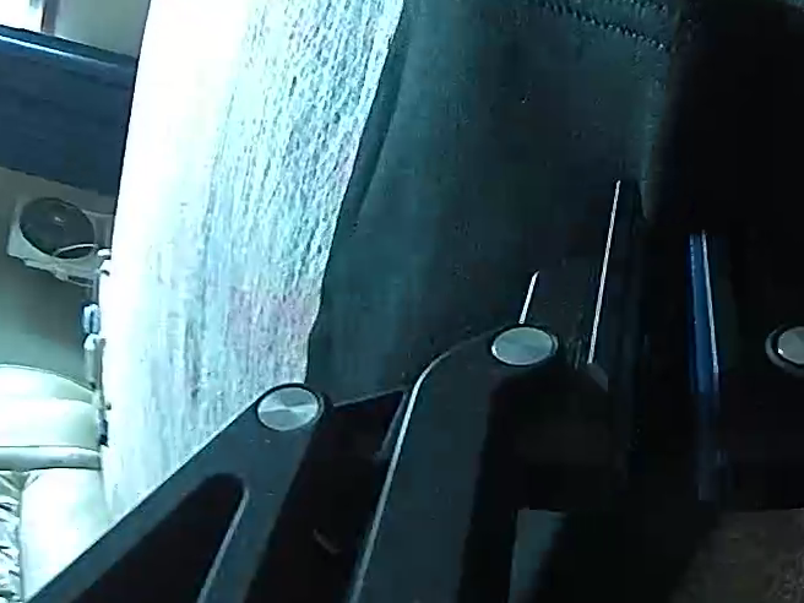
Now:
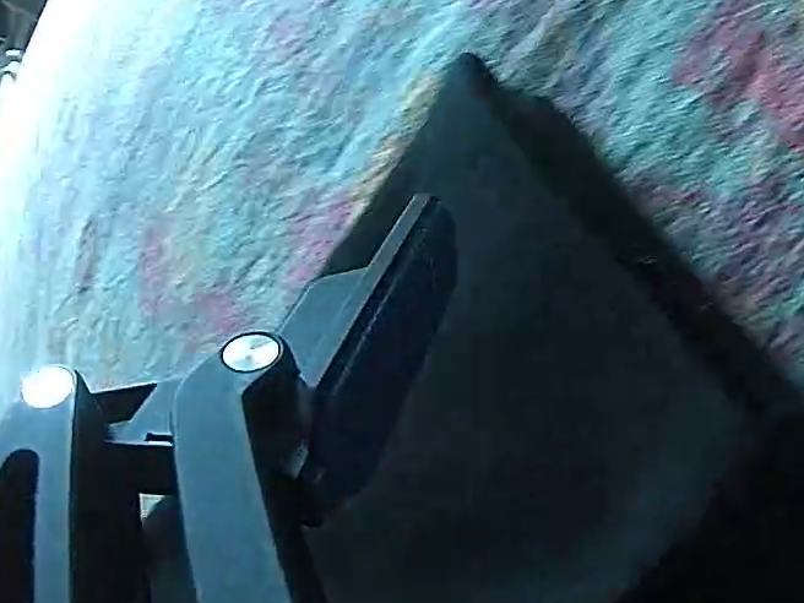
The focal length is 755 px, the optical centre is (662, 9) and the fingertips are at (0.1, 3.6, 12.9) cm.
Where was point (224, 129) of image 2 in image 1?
[270, 146]
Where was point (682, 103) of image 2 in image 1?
out of view
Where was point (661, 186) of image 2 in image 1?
out of view
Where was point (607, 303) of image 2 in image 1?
[568, 32]
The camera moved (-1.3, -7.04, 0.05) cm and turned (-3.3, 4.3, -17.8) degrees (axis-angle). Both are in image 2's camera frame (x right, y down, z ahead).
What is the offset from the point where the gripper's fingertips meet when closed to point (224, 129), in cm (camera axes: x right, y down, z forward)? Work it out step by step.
Match in image 1: (270, 146)
Lens distortion: too large to triangulate
Depth ≈ 29.9 cm
Right of the camera ≈ -20.0 cm
Down from the camera ≈ 5.5 cm
Offset = (right, down, depth) - fingertips = (-20.0, 5.5, 29.9) - (0.1, 3.6, 12.9) = (-20.1, 1.9, 17.0) cm
If I closed now, would that point be between the fingertips? no
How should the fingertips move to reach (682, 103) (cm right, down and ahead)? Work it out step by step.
Match in image 1: out of view, so can't triangulate
Depth ≈ 15.7 cm
Right of the camera = (x - centre x) * depth / focal length = (682 - 662) * 15.7 / 755 = 0.4 cm
Down from the camera = (y - centre y) * depth / focal length = (103 - 9) * 15.7 / 755 = 2.0 cm
Offset = (right, down, depth) - fingertips = (0.4, 2.0, 15.7) - (0.1, 3.6, 12.9) = (0.3, -1.6, 2.8) cm
If I closed now, would that point be between the fingertips? no
